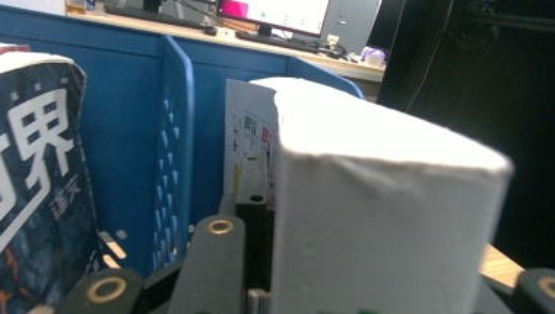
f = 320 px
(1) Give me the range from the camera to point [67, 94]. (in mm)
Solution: 142 millimeters
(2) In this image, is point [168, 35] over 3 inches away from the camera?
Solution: yes
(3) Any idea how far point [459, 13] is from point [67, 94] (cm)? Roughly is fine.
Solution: 155 centimeters
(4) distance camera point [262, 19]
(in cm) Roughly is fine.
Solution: 172 centimeters
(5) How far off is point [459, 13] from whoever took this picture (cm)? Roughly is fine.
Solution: 132 centimeters
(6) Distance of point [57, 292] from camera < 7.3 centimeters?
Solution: no
